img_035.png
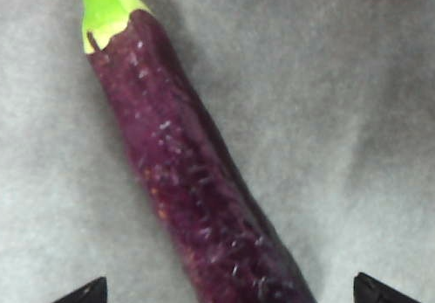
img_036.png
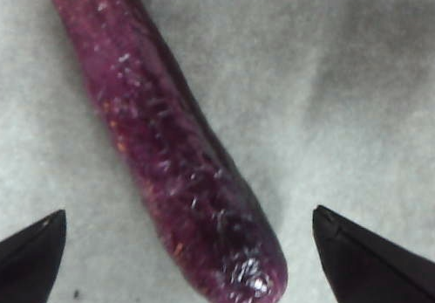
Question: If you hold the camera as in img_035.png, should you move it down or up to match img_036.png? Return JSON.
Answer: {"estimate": "down"}

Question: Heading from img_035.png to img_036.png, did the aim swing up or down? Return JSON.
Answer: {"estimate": "down"}

